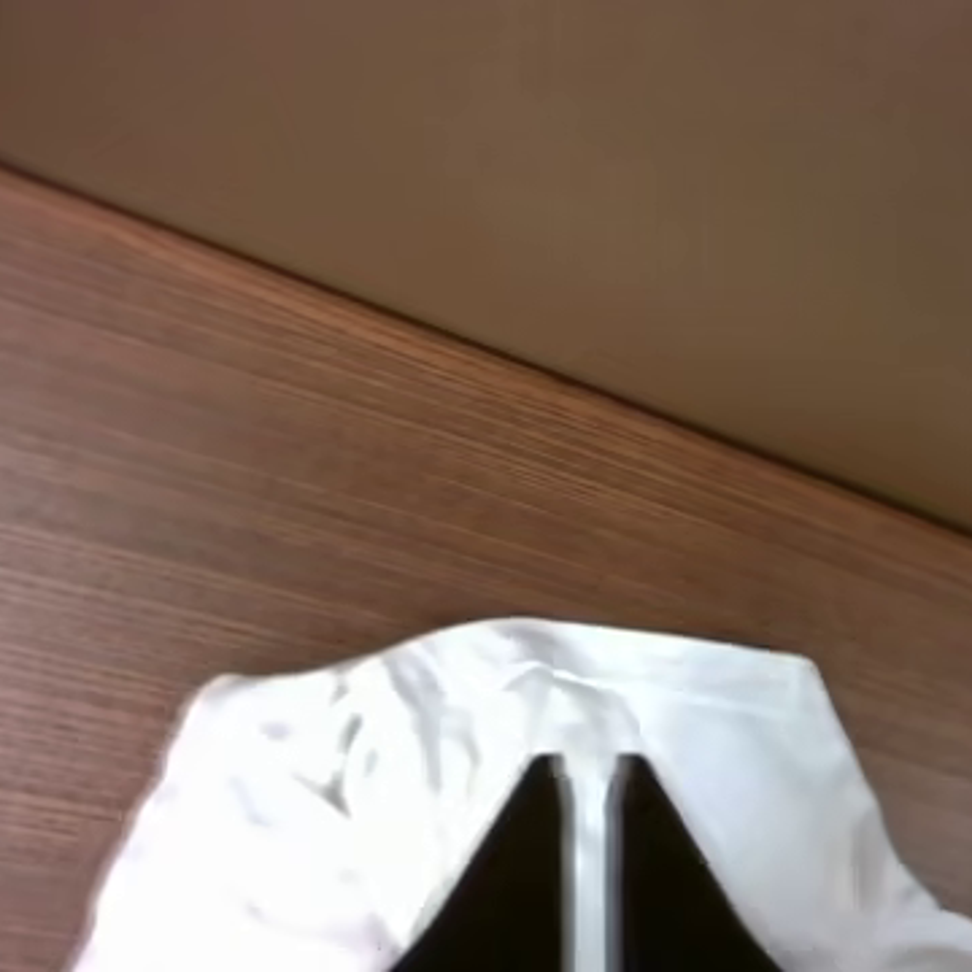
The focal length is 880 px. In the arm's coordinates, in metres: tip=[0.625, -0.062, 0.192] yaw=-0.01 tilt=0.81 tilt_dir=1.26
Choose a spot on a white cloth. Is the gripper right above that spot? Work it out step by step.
White cloth: at (341, 770)
Going straight down, the gripper lands at: (405, 776)
Gap right in the picture ≈ -0.019 m
Gap up in the picture ≈ 0.001 m
Picture right, in the arm's axes = (cos(yaw), sin(yaw)) = (cos(-0.01), sin(-0.01)) = (1.000, -0.010)
Picture up, in the arm's axes = (-sin(yaw), cos(yaw)) = (0.010, 1.000)
Move = gap right × picture right + gap up × picture up = -0.019 × (1.000, -0.010) + 0.001 × (0.010, 1.000) = (-0.019, 0.001) m
Target = tip + move = (0.625, -0.062) + (-0.019, 0.001) = (0.606, -0.061) m
Distance to move = √((-0.019)² + 0.001²) = 0.019 m
Lined up (within 0.02 m)? 0.019 < 0.02, so yes
